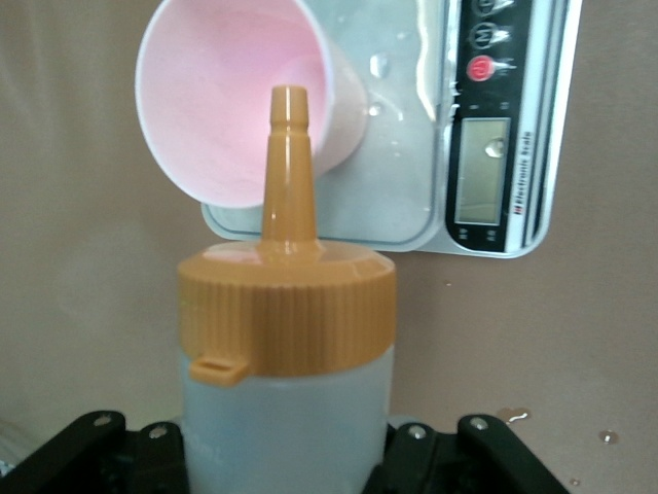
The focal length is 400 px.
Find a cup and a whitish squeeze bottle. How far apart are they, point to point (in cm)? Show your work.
Cup: pixel (221, 108), depth ≈ 16.5 cm
Whitish squeeze bottle: pixel (289, 413), depth ≈ 7.5 cm
Offset in the image plane ≈ 9.7 cm
Depth offset = 16.5 − 7.5 = 9.0 cm
Distance = √(offset in the image plane² + depth offset²) = √(9.7² + 9.0²) = 13.2 cm
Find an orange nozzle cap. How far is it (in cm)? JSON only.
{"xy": [289, 185], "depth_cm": 9.6}
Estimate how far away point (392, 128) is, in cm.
20.1
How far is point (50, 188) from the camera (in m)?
0.346
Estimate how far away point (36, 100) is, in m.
0.326
